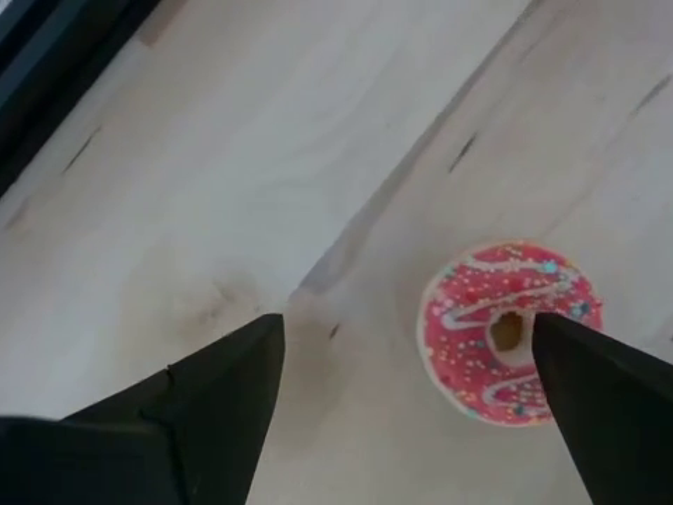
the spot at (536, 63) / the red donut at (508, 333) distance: 0.089 m.
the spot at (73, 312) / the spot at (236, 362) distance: 0.110 m.
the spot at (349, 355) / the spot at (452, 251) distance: 0.046 m.
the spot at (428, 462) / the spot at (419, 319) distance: 0.044 m.
